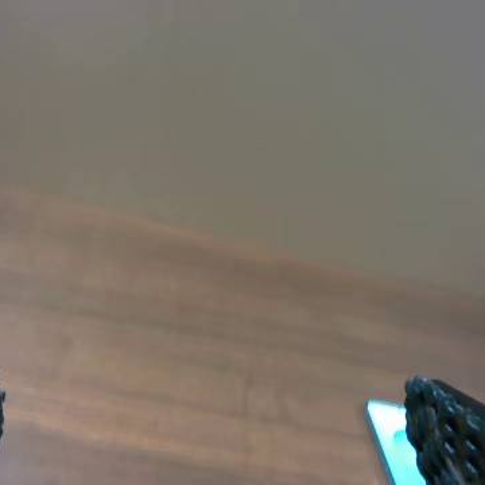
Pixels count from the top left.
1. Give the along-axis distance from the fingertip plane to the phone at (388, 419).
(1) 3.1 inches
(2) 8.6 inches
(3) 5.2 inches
(2) 8.6 inches
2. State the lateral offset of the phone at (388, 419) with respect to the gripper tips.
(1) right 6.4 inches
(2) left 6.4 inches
(1) right 6.4 inches
